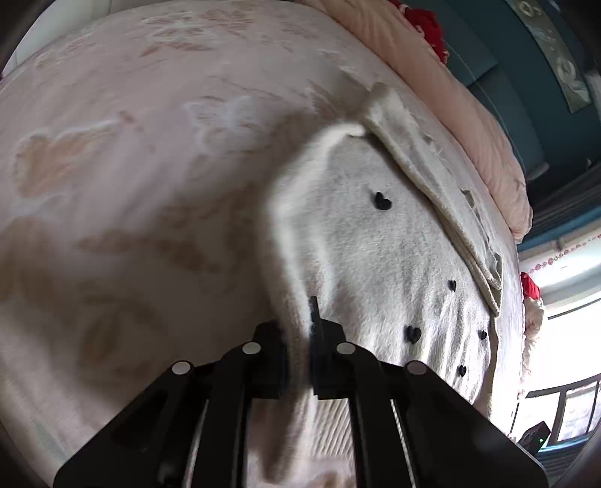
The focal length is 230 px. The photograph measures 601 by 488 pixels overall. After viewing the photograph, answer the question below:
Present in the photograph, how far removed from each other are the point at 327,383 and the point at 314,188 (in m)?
0.140

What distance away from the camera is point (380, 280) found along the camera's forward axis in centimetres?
18.1

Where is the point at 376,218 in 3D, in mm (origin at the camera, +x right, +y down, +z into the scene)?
(72, -26, 204)

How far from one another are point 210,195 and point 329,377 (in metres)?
0.118

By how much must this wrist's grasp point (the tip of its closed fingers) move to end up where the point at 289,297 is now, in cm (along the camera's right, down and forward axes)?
(-0.4, -1.0, -2.2)

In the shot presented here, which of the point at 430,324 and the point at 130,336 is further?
the point at 430,324

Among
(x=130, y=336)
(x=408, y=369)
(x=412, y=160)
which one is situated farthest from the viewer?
(x=412, y=160)

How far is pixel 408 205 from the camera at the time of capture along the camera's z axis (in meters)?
0.249

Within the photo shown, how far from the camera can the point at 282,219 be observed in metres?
0.145

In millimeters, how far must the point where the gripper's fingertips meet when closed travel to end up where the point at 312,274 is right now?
23

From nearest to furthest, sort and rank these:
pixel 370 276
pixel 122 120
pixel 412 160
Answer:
pixel 122 120, pixel 370 276, pixel 412 160

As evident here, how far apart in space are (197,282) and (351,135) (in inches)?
8.44

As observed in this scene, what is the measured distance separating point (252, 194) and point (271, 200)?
16 millimetres

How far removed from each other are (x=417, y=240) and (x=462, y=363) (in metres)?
0.198

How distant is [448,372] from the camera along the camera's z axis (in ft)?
0.680

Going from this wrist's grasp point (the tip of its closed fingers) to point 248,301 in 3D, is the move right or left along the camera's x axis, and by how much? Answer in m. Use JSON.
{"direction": "left", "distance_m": 0.029}

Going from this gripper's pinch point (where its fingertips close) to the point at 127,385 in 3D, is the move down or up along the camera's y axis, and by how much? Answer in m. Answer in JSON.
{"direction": "down", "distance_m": 0.035}

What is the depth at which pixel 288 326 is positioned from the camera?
0.097 metres

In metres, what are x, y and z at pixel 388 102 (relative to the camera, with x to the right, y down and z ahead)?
(0.139, -0.222, 0.285)

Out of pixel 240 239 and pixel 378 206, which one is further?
pixel 378 206

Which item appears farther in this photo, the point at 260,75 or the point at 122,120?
the point at 260,75

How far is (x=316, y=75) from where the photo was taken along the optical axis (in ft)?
0.836

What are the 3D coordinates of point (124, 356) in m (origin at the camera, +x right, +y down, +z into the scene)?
(-0.086, 0.055, 0.080)

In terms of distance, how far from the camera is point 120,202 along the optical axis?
9.9 centimetres

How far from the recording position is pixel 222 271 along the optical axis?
12.3 cm

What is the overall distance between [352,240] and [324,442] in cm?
15.3

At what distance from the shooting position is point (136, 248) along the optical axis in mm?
99
